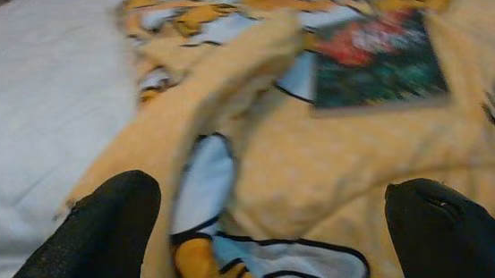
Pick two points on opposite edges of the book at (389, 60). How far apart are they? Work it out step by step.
Actual size ~ 13.8 cm
Edge pixels: (316, 67), (436, 56)
Apparent size = sqrt((436 - 316)**2 + (67 - 56)**2) = 121 px
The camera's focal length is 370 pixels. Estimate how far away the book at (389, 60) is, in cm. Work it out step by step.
Depth = focal length * actual size / apparent size = 370 * 13.8 / 121 = 42.2 cm
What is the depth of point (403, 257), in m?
0.094
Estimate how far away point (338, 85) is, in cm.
43.7
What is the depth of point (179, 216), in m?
0.358
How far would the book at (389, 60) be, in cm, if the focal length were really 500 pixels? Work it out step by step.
Depth = focal length * actual size / apparent size = 500 * 13.8 / 121 = 57.0 cm
